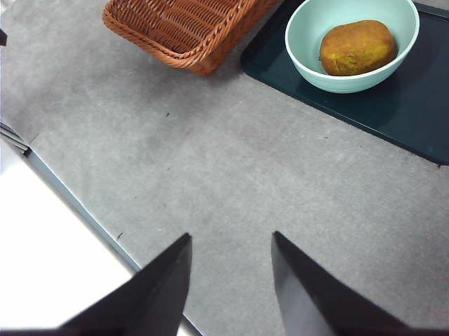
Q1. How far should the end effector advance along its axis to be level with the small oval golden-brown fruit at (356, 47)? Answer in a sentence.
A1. The fingertips would come level with the small oval golden-brown fruit at (356, 47) after a forward move of 21.7 cm.

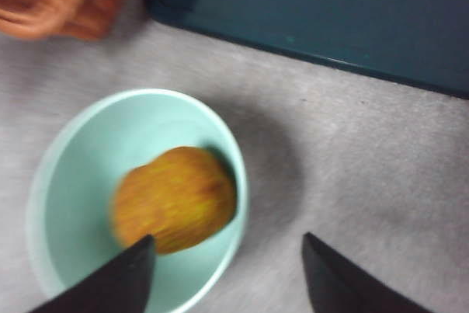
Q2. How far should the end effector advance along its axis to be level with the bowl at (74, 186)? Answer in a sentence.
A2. The fingertips would come level with the bowl at (74, 186) after a forward move of 8.2 cm.

